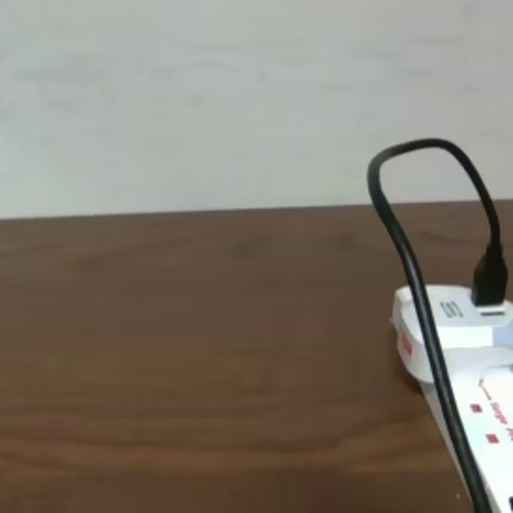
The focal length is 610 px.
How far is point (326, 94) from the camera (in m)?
0.562
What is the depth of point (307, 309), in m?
0.449
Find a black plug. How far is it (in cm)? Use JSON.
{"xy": [491, 267], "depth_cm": 33.0}
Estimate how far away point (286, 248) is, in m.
0.538
